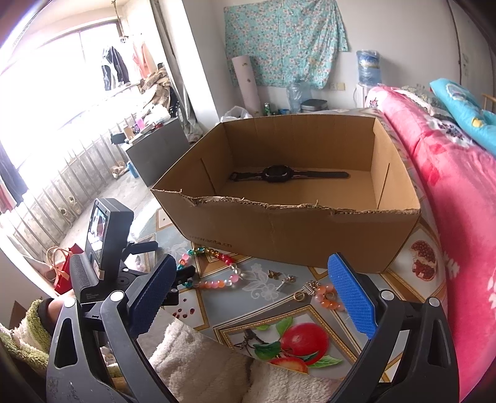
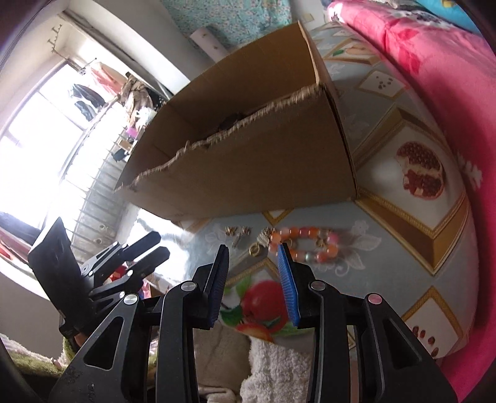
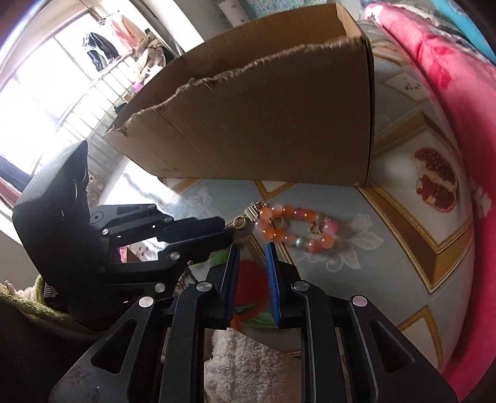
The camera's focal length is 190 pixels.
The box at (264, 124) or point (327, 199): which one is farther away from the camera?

point (327, 199)

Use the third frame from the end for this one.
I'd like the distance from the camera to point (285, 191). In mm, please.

~332mm

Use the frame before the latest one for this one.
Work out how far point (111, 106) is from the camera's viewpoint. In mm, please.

~1940mm

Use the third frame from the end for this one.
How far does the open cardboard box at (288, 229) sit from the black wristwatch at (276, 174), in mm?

~194mm

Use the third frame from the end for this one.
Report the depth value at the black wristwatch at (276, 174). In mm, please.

~353mm

